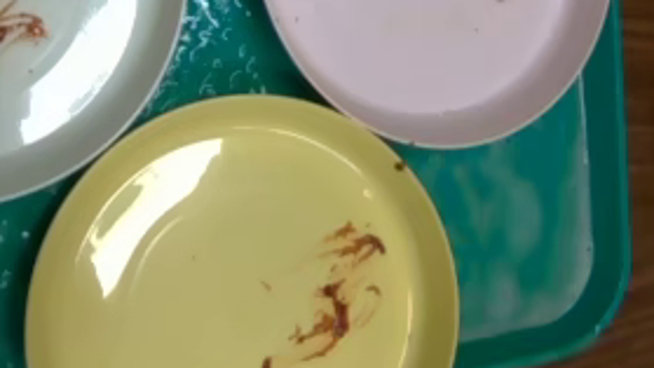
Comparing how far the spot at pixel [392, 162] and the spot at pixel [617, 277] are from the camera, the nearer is the spot at pixel [392, 162].
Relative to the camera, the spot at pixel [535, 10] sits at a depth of 38 cm.
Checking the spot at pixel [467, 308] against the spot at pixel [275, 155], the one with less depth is the spot at pixel [275, 155].
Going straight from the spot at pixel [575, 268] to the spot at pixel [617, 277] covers 2 cm.
